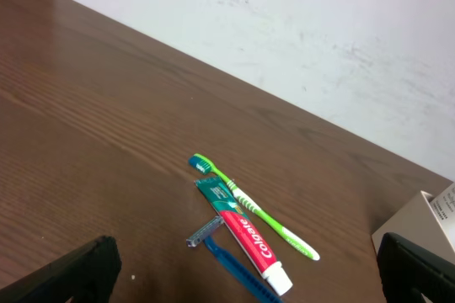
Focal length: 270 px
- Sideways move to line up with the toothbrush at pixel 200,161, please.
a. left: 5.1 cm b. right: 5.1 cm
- a
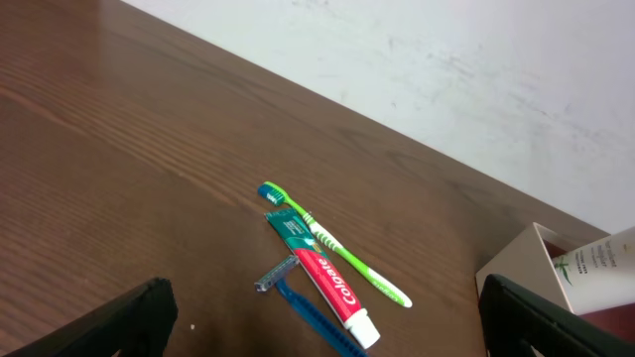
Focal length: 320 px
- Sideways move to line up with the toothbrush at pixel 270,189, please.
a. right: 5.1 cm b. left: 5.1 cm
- b
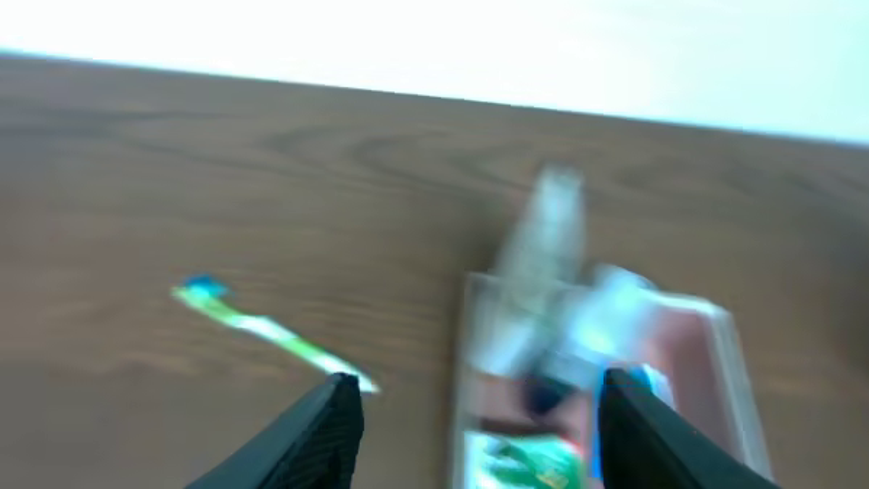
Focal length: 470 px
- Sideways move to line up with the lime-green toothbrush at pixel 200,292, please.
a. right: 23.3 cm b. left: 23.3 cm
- b
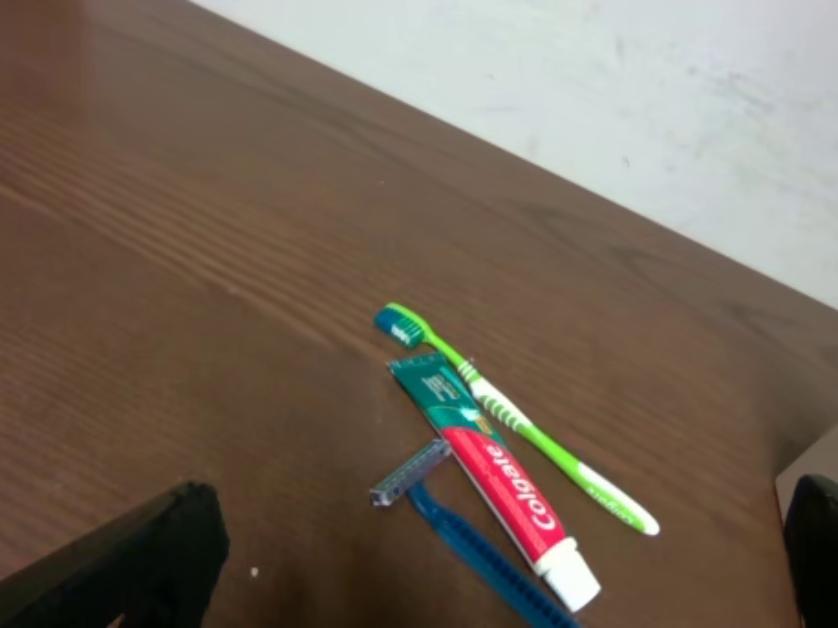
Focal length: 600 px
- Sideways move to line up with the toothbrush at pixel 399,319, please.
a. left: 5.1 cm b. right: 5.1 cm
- a
